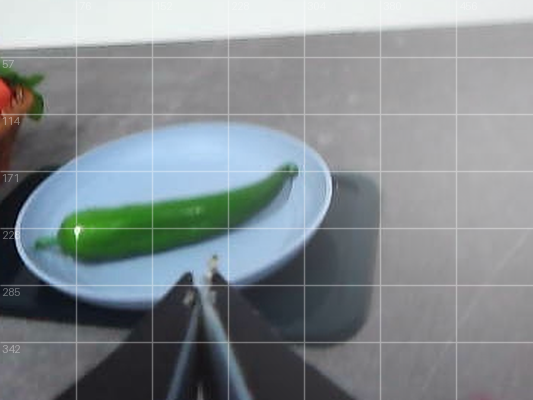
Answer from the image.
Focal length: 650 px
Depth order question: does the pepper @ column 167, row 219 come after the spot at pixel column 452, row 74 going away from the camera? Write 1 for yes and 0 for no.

0

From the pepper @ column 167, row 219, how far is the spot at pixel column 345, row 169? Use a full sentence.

The distance of the pepper @ column 167, row 219 from the spot at pixel column 345, row 169 is about 147 mm.

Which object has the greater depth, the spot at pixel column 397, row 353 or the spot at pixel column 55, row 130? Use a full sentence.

Of the spot at pixel column 397, row 353 and the spot at pixel column 55, row 130, the more distant from the viewpoint is the spot at pixel column 55, row 130.

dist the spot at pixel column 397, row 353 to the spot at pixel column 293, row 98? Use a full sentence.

As the crow flies, the spot at pixel column 397, row 353 to the spot at pixel column 293, row 98 is 314 mm.

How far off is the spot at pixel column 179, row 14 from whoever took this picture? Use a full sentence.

The camera sees the spot at pixel column 179, row 14 at a depth of 755 mm.

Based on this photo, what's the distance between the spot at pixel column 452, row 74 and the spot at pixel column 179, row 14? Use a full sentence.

The distance separating the spot at pixel column 452, row 74 and the spot at pixel column 179, row 14 is roughly 326 mm.

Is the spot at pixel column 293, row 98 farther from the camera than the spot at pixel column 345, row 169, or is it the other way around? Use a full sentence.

Looking at the spot at pixel column 293, row 98 and the spot at pixel column 345, row 169, the one further back is the spot at pixel column 293, row 98.

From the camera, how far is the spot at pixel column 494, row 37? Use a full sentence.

Seen from the camera, the spot at pixel column 494, row 37 lies at a depth of 663 mm.

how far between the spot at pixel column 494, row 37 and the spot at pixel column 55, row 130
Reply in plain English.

Straight-line distance, the spot at pixel column 494, row 37 to the spot at pixel column 55, row 130: 433 mm.

